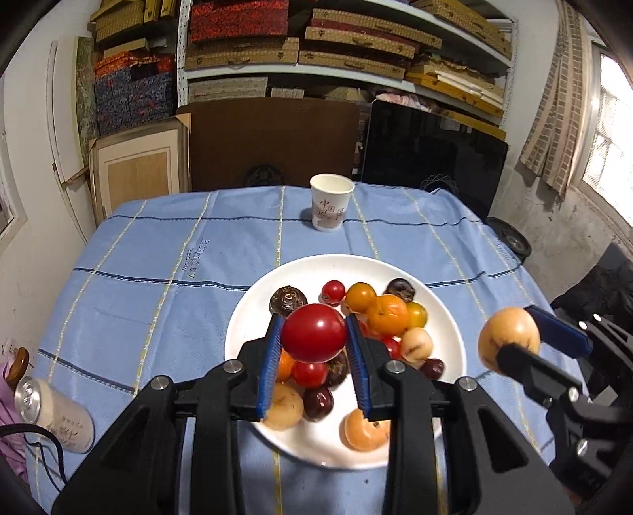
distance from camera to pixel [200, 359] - 231 millimetres
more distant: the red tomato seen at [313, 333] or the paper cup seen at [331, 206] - The paper cup
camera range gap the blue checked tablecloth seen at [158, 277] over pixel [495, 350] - 213 millimetres
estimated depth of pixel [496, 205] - 1350 millimetres
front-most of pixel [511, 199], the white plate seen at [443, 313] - The white plate seen at [443, 313]
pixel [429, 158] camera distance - 1112 millimetres
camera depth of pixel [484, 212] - 1365 millimetres
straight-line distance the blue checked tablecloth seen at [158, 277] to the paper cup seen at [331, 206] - 291 millimetres
